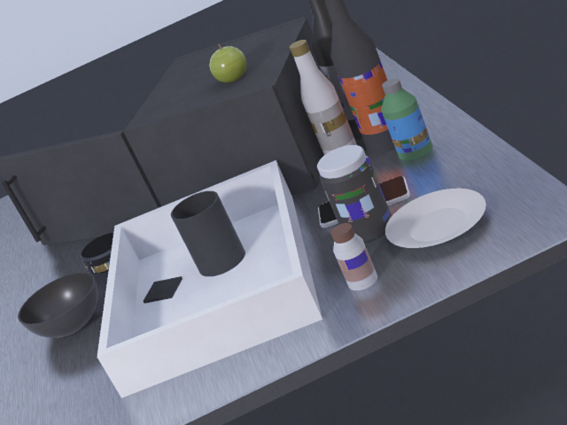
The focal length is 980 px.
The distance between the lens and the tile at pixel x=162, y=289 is 1.56 m.
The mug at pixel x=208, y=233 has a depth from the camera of 1.51 m.
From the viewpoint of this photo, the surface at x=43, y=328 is 1.52 m away.
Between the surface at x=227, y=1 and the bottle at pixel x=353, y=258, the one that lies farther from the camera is the surface at x=227, y=1.
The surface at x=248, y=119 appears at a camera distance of 1.63 m.
